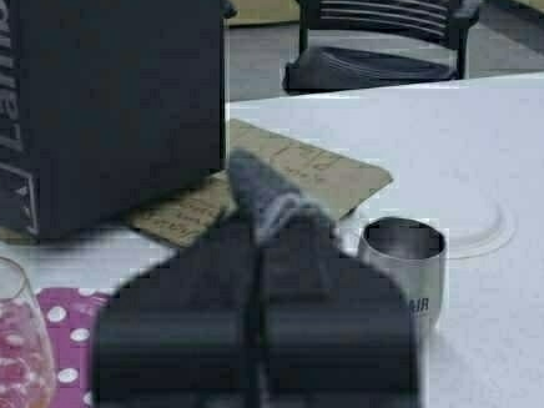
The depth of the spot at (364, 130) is 1109 mm.
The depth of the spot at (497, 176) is 1000 mm.
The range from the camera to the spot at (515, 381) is 676 mm.
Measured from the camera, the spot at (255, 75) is 3335 mm away.
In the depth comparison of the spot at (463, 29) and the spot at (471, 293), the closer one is the spot at (471, 293).
